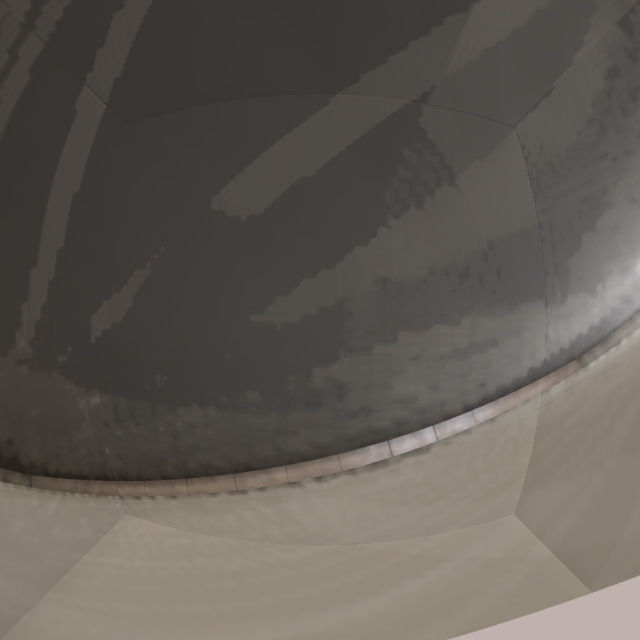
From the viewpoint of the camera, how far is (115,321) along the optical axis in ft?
0.416

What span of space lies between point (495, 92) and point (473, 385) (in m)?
0.670

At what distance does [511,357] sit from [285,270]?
0.528 meters

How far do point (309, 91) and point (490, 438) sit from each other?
185 mm

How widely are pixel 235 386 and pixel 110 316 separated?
136mm

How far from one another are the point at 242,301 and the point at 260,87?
10.1 cm

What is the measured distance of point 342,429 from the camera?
614 millimetres

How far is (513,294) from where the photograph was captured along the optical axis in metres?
0.218

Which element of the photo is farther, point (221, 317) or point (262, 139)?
point (221, 317)

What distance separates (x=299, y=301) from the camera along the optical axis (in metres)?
0.154

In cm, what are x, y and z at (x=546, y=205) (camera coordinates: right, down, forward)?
(13.5, -6.8, 12.4)

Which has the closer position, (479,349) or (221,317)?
(221,317)

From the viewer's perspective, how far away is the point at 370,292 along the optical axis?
0.534 ft

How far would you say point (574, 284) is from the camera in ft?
0.803

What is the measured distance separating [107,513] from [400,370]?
0.304 metres

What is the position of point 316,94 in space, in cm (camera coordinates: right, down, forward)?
(-0.1, -6.5, 6.5)

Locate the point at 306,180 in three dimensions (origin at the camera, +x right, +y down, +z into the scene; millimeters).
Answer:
(-5, -49, 92)

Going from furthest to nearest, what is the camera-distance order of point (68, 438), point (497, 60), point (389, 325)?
point (68, 438)
point (389, 325)
point (497, 60)

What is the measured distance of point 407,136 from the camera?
0.083 metres

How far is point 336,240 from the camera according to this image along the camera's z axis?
0.121m

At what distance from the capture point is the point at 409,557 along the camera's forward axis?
0.88 inches

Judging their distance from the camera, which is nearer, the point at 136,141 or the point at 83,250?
the point at 136,141

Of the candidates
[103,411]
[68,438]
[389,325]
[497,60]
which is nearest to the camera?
[497,60]
